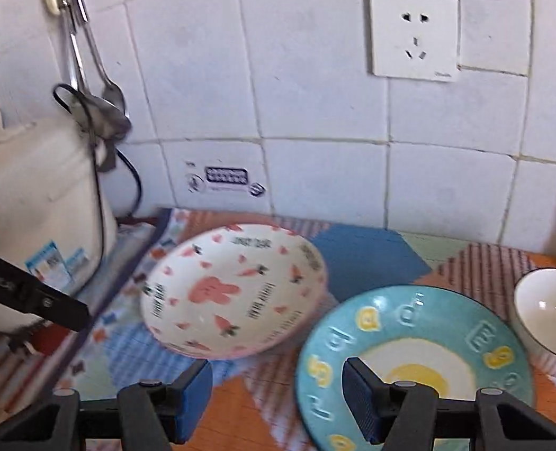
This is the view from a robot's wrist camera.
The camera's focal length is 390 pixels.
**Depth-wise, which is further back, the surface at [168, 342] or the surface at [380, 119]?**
The surface at [380, 119]

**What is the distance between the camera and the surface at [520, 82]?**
About 13.1 in

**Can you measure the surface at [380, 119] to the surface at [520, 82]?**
About 6.3 in

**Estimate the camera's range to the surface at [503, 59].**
About 12.9 in

